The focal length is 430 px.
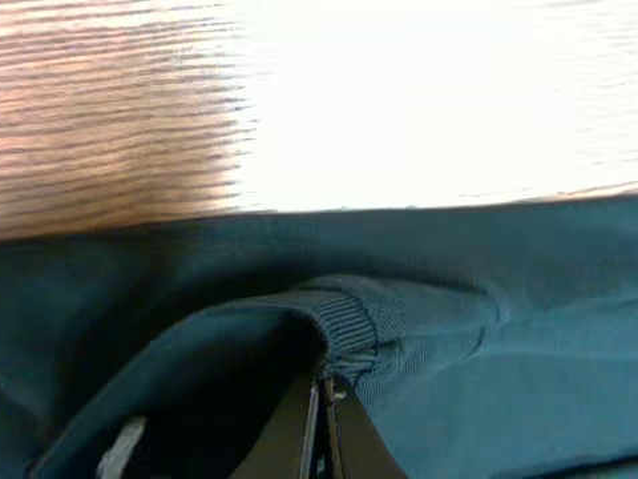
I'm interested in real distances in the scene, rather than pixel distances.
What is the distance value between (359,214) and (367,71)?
0.06m

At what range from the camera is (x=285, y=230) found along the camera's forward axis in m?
0.17

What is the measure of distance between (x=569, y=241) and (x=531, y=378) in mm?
67

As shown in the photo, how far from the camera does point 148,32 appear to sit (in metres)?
0.15

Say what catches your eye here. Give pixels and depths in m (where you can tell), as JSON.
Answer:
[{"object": "cloth", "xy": [533, 306], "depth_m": 0.188}, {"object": "ribbed collar", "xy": [354, 319]}]

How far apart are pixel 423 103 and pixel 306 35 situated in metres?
0.05

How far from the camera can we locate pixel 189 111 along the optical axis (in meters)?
0.16

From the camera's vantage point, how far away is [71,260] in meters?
0.15

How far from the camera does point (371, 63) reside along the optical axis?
168 mm

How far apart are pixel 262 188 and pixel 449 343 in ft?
0.34

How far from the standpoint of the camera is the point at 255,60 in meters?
0.16

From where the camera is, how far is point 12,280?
0.15 m

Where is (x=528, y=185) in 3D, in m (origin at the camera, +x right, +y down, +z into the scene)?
(0.093, -0.024, 0.189)

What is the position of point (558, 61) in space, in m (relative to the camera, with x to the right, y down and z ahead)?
(0.101, -0.075, 0.180)

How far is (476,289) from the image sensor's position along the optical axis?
7.34 inches
